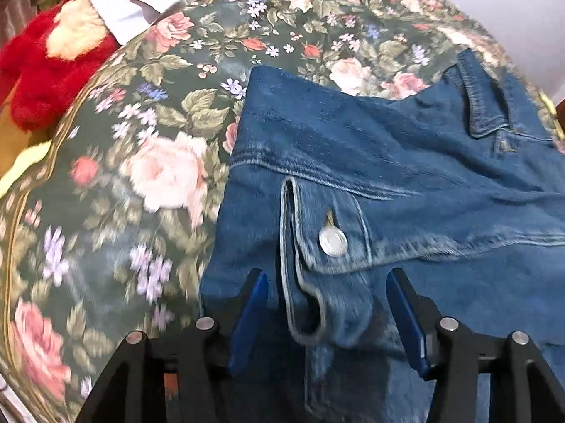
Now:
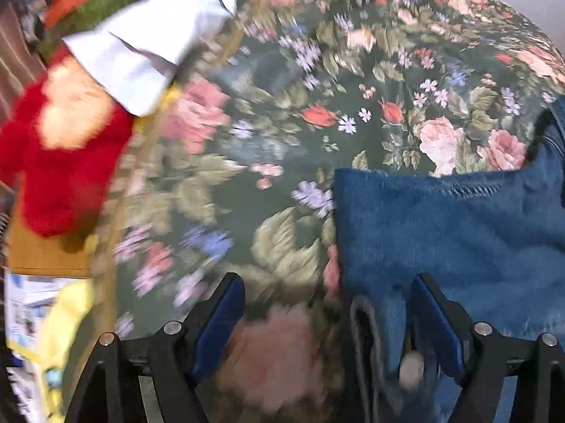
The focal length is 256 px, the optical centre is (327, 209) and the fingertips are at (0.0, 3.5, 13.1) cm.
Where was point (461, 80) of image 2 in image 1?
[374, 35]
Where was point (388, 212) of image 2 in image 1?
[284, 91]
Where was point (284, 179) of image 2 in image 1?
[217, 75]
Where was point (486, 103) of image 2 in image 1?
[394, 52]
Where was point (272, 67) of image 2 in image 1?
[230, 12]
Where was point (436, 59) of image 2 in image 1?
[357, 21]
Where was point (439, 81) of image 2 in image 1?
[355, 35]
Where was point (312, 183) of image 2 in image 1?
[236, 81]
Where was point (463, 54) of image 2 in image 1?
[382, 20]
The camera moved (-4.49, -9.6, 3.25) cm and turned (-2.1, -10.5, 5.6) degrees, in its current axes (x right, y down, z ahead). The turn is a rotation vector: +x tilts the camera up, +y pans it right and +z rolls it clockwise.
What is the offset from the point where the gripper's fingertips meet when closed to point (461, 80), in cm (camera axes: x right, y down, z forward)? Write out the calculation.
In image 1: (374, 35)
Lens distortion: too large to triangulate
Depth by eye ~ 18.7 cm
Right of the camera ~ 12.0 cm
Down from the camera ~ -11.7 cm
Offset = (right, down, depth) - fingertips = (12.0, -11.7, 18.7) - (0.0, 3.5, 13.1) = (12.0, -15.2, 5.6) cm
Between the fingers? no
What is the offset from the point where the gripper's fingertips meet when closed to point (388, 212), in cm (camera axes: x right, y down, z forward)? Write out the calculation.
In image 1: (284, 91)
Lens distortion: too large to triangulate
Depth by eye ~ 14.6 cm
Right of the camera = (x - centre x) * depth / focal length = (388 - 327) * 14.6 / 256 = 3.5 cm
Down from the camera = (y - centre y) * depth / focal length = (212 - 209) * 14.6 / 256 = 0.2 cm
Offset = (right, down, depth) - fingertips = (3.5, 0.2, 14.6) - (0.0, 3.5, 13.1) = (3.5, -3.3, 1.5) cm
Between the fingers? no
